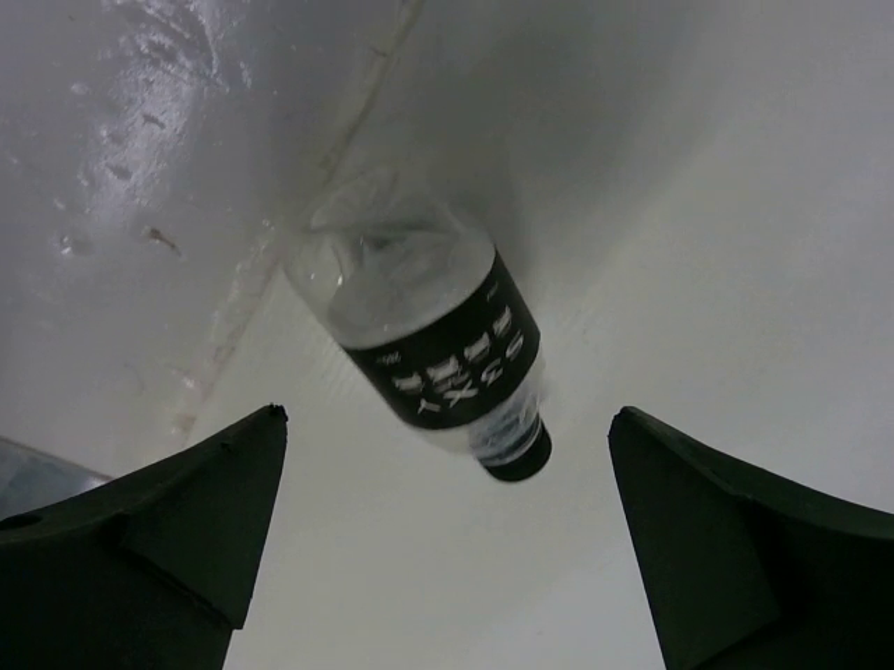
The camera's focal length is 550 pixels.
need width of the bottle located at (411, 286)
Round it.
5 cm
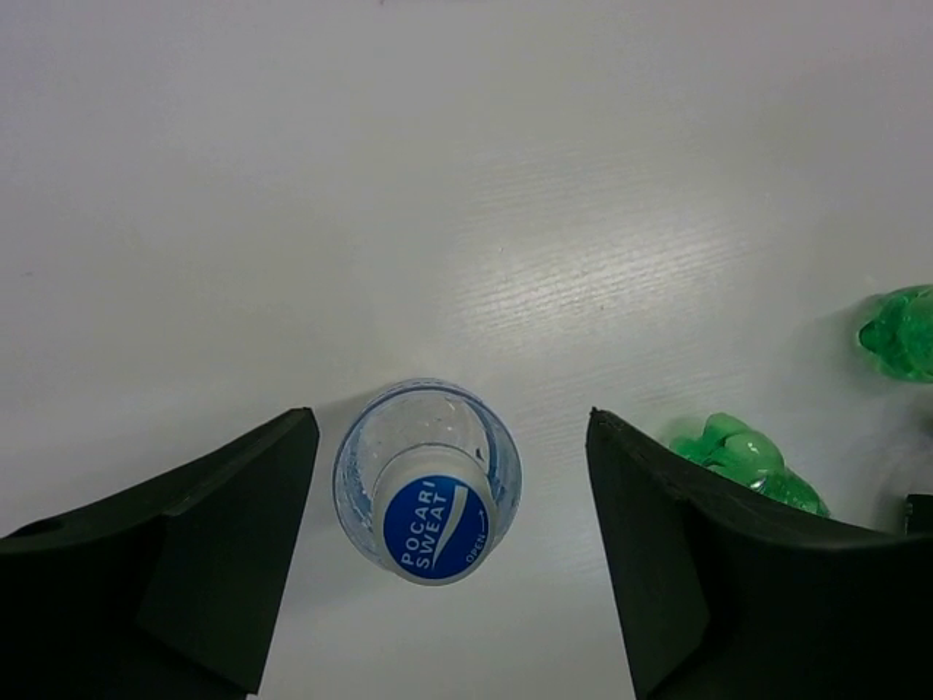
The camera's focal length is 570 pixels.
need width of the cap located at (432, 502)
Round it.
3 cm
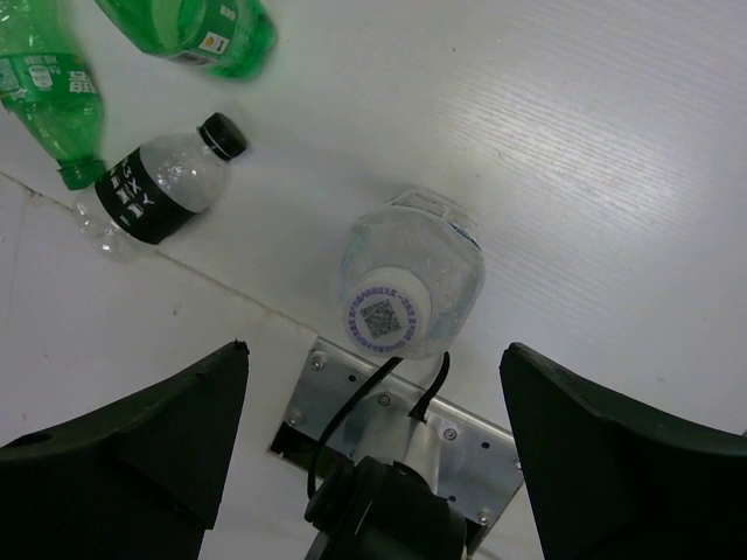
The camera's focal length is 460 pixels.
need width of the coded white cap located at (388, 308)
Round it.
3 cm
